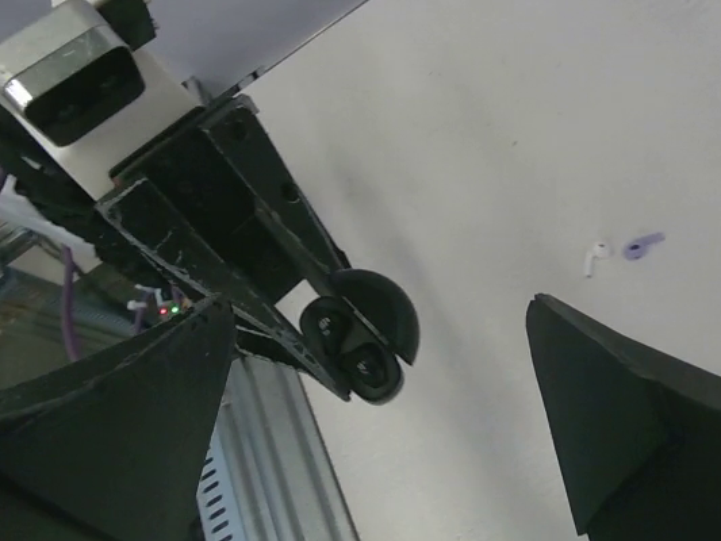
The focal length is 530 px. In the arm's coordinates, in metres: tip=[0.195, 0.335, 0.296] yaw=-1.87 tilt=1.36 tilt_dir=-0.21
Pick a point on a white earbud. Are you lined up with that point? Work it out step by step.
White earbud: pixel (598, 250)
Where the gripper would land if lowered straight down: (526, 425)
Error right in the image ≈ 0.070 m
Error up in the image ≈ 0.124 m
Image right, in the arm's axes = (cos(yaw), sin(yaw)) = (cos(-1.87), sin(-1.87)) = (-0.295, -0.956)
Image up, in the arm's axes = (-sin(yaw), cos(yaw)) = (0.956, -0.295)
Move = error right × image right + error up × image up = 0.070 × (-0.295, -0.956) + 0.124 × (0.956, -0.295) = (0.098, -0.104) m
New position = tip + move = (0.195, 0.335) + (0.098, -0.104) = (0.293, 0.231) m
Distance to move = √(0.098² + (-0.104)²) = 0.143 m
Lined up (within 0.02 m)? 0.143 ≥ 0.02, so no
